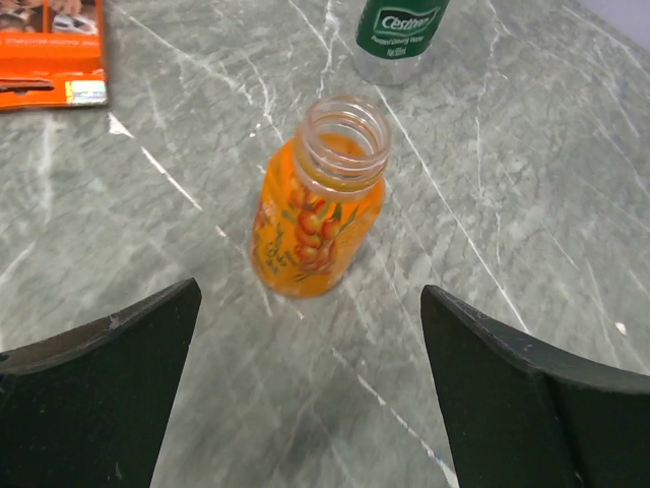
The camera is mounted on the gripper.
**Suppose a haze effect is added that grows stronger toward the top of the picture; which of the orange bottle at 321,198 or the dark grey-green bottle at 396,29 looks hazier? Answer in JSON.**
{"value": "the dark grey-green bottle"}

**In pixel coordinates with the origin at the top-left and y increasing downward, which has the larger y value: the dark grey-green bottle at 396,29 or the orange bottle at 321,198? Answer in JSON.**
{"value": "the orange bottle"}

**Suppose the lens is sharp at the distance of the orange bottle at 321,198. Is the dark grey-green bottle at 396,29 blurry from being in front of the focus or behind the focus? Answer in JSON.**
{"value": "behind the focus"}

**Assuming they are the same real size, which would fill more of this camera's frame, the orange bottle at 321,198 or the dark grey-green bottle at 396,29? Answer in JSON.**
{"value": "the orange bottle"}

